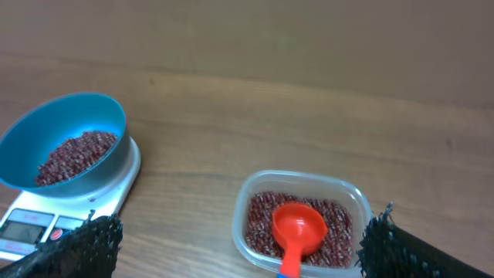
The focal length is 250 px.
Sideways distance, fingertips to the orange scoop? Right: 7.0 centimetres.
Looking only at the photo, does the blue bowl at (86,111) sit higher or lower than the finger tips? Higher.
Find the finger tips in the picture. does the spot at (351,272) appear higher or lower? Lower.
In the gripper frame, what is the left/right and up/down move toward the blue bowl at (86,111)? Left: 26.5 centimetres and down: 6.1 centimetres.
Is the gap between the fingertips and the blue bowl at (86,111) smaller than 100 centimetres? Yes.
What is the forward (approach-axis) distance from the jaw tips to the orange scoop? 18.1 centimetres.
